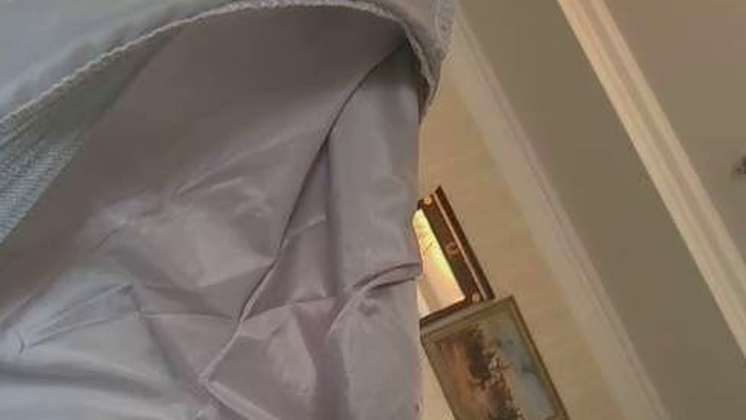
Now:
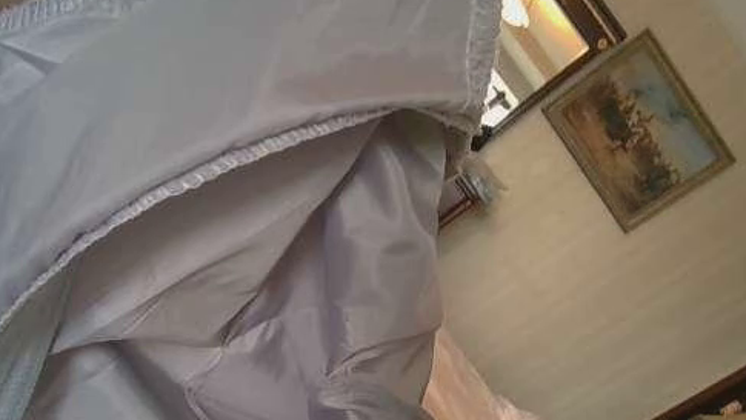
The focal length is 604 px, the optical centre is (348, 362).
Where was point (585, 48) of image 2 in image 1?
[462, 297]
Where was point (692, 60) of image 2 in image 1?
[543, 330]
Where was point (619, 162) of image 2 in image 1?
[476, 397]
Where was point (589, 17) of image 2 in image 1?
[468, 275]
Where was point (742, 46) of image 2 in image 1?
[580, 330]
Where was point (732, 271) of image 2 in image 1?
out of view
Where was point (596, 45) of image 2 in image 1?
[470, 297]
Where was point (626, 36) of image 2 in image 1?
[495, 297]
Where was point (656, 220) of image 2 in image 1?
out of view
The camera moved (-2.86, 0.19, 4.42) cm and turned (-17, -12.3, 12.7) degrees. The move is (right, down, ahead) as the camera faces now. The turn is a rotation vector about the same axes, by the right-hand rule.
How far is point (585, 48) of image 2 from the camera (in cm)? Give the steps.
In image 1: (462, 297)
Lens distortion: small
Corrected for the turn = (462, 297) rotated by (17, 12.3, -12.7) degrees = (579, 49)
Parallax in x = 579 − 585 = -6 px, too small to triangulate
Estimated depth ≈ 308.8 cm
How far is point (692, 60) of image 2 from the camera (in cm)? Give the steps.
In image 1: (543, 330)
Lens distortion: small
Corrected for the turn = (543, 330) rotated by (17, 12.3, -12.7) degrees = (685, 61)
Parallax in x = 685 − 692 = -7 px, too small to triangulate
Estimated depth ≈ 302.7 cm
